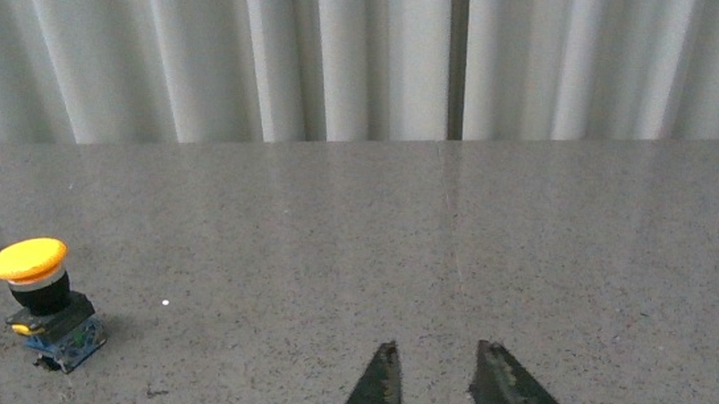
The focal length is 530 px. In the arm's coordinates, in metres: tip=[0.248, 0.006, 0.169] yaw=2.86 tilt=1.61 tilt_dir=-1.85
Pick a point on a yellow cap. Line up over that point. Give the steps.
Yellow cap: pixel (25, 260)
Where the gripper would land: below the picture
Gap right in the picture ≈ -0.210 m
Gap up in the picture ≈ 0.176 m
Picture right, in the arm's axes = (cos(yaw), sin(yaw)) = (cos(2.86), sin(2.86)) = (-0.961, 0.278)
Picture up, in the arm's axes = (-sin(yaw), cos(yaw)) = (-0.278, -0.961)
Move = gap right × picture right + gap up × picture up = -0.210 × (-0.961, 0.278) + 0.176 × (-0.278, -0.961) = (0.153, -0.228) m
New position = tip + move = (0.248, 0.006) + (0.153, -0.228) = (0.401, -0.222) m
Distance to move = √(0.153² + (-0.228)²) = 0.275 m
Lined up before moving (within 0.02 m)? 0.275 ≥ 0.02, so no
